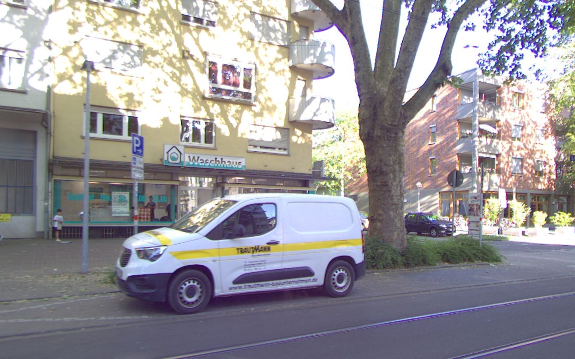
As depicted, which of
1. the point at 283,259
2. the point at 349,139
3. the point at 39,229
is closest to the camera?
the point at 283,259

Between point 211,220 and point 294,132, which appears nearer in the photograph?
point 211,220

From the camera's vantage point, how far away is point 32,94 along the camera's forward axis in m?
16.9

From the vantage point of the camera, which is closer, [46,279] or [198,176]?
[46,279]

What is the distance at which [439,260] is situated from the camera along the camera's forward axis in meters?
12.4

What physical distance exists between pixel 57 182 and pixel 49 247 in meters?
8.42

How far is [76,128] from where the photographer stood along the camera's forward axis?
17.6 m

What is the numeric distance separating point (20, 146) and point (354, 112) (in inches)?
517

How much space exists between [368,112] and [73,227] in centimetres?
1276

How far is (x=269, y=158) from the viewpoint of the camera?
22.1 meters

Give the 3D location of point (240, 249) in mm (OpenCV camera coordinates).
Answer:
(-732, 1053, 6673)

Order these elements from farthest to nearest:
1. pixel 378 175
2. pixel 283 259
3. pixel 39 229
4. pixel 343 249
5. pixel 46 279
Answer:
pixel 39 229 > pixel 378 175 > pixel 46 279 > pixel 343 249 > pixel 283 259

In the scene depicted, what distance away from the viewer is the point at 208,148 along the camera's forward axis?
2050 cm

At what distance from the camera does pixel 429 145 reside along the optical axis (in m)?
43.2

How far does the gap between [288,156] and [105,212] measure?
369 inches

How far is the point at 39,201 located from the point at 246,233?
13386 mm

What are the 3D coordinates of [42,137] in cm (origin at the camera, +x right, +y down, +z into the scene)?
(-963, -158, 1679)

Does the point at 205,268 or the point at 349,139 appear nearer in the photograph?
the point at 205,268

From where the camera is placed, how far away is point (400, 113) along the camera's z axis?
1123 cm

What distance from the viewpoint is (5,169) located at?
16.3 meters

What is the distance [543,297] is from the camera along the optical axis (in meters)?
7.67

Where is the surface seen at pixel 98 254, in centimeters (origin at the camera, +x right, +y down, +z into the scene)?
(-554, 212, 1238)

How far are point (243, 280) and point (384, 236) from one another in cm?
558
